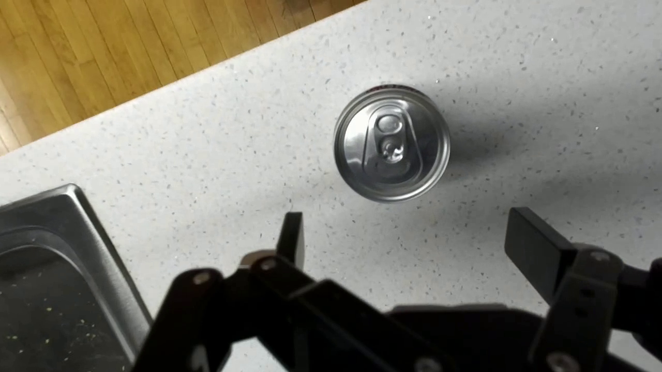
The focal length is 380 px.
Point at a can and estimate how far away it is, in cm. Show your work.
Pixel: (391, 143)
Edges: (392, 84), (392, 201)
Size in the image = 201 - 84 = 117 px
True size: about 5.5 cm
Distance from the camera = focal length * true size / size in the image = 380 * 5.5 / 117 = 17.9 cm
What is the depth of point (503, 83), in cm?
25.9
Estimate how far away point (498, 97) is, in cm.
26.2
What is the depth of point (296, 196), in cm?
29.5
